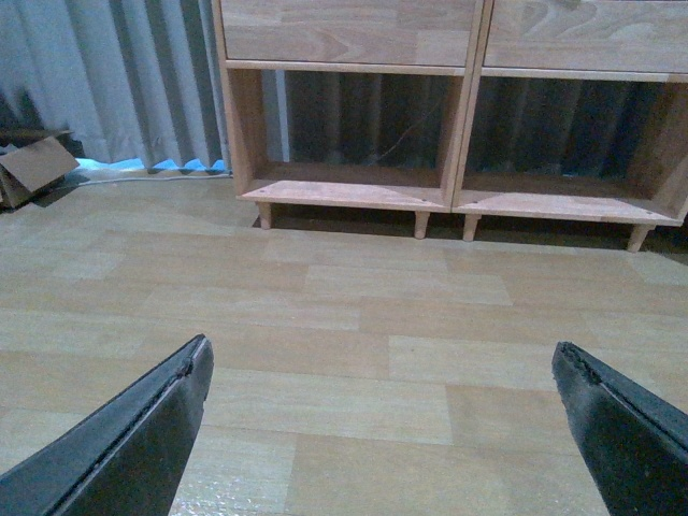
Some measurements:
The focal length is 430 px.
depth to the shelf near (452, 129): 109cm
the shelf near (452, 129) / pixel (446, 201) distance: 19cm
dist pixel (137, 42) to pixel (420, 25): 95cm
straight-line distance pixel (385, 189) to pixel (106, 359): 82cm
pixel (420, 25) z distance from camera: 89cm
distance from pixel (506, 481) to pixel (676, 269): 85cm
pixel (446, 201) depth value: 117cm
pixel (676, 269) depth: 110cm
